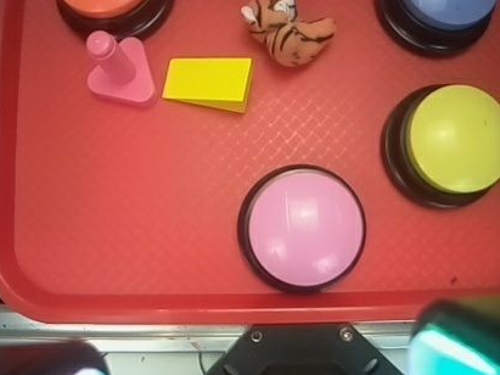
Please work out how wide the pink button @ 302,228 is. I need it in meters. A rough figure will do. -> 0.08 m
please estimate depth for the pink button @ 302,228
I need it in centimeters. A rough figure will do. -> 25 cm
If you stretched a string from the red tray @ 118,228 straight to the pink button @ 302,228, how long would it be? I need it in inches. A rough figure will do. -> 5 in
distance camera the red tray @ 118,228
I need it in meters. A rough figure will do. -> 0.28 m
